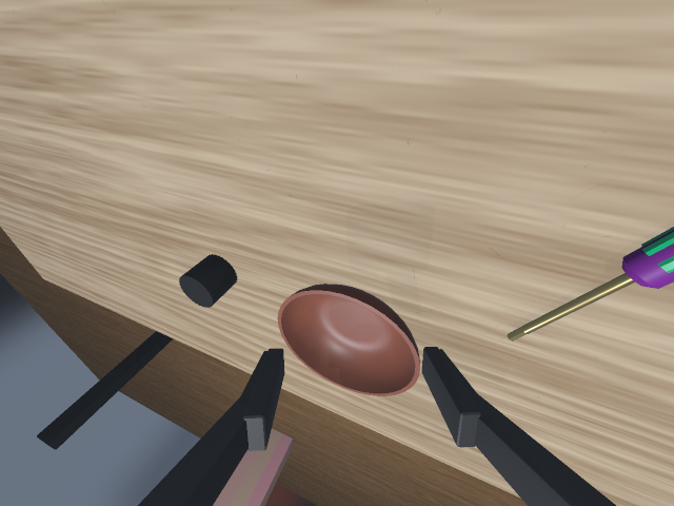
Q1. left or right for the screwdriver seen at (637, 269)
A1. Right

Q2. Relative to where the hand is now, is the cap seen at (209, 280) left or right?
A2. Left

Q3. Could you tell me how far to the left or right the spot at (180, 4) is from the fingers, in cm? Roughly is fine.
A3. Left by 8 centimeters

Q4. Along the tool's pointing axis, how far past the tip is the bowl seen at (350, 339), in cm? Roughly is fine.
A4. 10 centimeters

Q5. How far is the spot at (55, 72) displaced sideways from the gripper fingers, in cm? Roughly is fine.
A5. Left by 20 centimeters

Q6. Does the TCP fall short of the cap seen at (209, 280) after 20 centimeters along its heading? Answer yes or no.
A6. No

